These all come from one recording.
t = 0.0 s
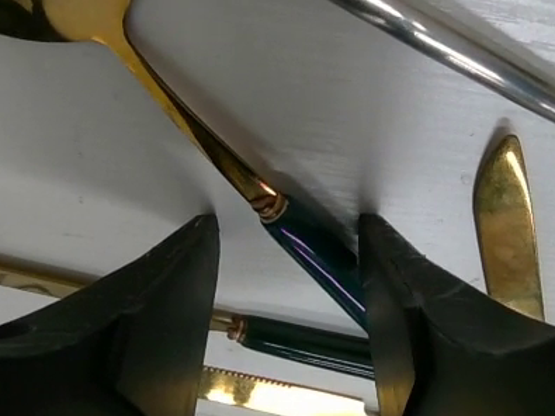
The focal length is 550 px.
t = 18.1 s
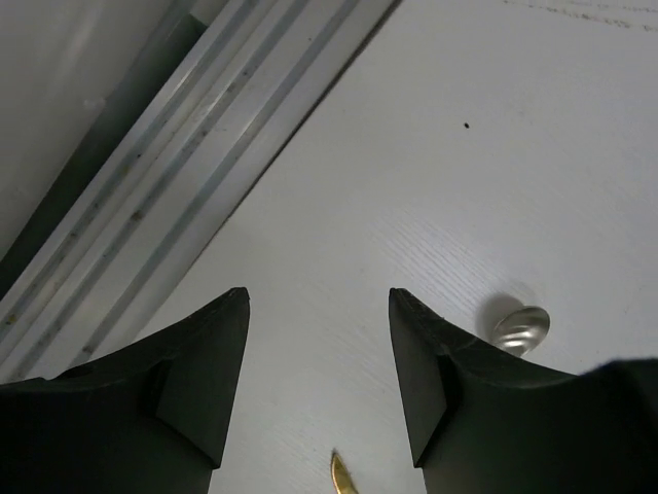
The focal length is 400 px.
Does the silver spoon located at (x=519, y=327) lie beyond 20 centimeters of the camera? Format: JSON {"value": true}
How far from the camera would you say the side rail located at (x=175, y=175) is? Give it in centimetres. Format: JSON {"value_cm": 31.0}
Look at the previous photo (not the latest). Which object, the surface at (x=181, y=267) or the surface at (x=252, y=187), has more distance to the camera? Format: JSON {"value": "surface at (x=252, y=187)"}
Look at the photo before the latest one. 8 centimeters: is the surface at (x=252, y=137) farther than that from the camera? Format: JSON {"value": true}
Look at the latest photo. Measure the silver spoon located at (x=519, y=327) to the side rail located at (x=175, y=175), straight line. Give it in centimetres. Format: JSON {"value_cm": 28.8}
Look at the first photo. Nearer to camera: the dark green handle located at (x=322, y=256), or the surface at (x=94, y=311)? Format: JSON {"value": "surface at (x=94, y=311)"}
